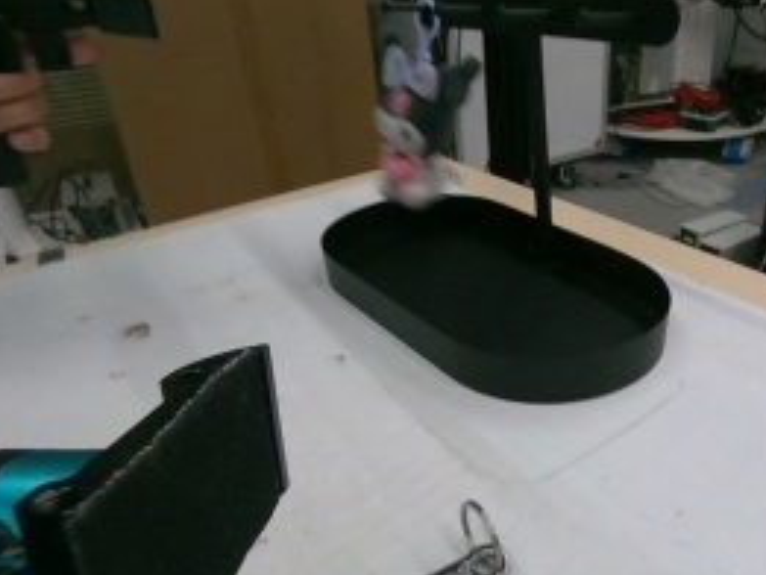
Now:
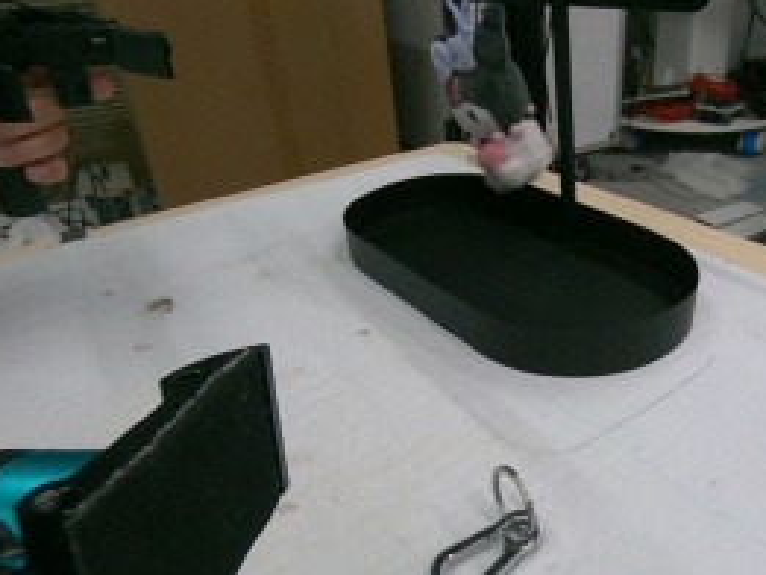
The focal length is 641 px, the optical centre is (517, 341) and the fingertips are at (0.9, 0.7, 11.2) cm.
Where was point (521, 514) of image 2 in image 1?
[487, 547]
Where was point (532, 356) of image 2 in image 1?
[505, 382]
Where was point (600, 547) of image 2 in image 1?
out of view
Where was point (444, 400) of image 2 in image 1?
[417, 429]
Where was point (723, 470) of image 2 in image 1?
[689, 500]
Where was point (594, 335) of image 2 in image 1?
[566, 361]
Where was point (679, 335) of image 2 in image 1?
[651, 360]
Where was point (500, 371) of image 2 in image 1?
[472, 398]
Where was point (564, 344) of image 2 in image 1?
[537, 370]
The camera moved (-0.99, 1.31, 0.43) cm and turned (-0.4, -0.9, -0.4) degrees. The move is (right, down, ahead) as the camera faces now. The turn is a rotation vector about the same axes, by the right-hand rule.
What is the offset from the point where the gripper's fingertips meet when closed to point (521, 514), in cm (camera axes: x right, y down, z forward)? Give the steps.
Same point in image 1: (487, 547)
Lens distortion: small
Corrected for the turn = (487, 547) rotated by (0.4, 0.9, 0.4) degrees = (496, 542)
Disparity in y = 542 - 514 = 28 px
Pixels from centre = 542 - 341 = 201 px
Depth = (focal length * move down - pixels from centre * move ahead) / disparity = (641 * 1.31 - 201 * 0.43) / 28 = (839.71 - 86.43) / 28 = 753.28 / 28 = 26.9 cm
Right of the camera = (x - centre x) * depth / focal length = (521 - 517) * 26.9 / 641 = 0.2 cm
Down from the camera = (y - centre y) * depth / focal length = (514 - 341) * 26.9 / 641 = 7.3 cm
From the fingertips = (right, down, depth) - fingertips = (0.2, 7.3, 26.9) - (0.9, 0.7, 11.2) = (-0.7, 6.6, 15.7) cm
Between the fingers? no
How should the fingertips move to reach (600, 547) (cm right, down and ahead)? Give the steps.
Same point in image 1: out of view, so can't triangulate
Depth by eye ≈ 25.3 cm
Right of the camera = (x - centre x) * depth / focal length = (600 - 517) * 25.3 / 641 = 3.3 cm
Down from the camera = (y - centre y) * depth / focal length = (547 - 341) * 25.3 / 641 = 8.1 cm
From the fingertips = (right, down, depth) - fingertips = (3.3, 8.1, 25.3) - (0.9, 0.7, 11.2) = (2.4, 7.4, 14.1) cm
Between the fingers? no
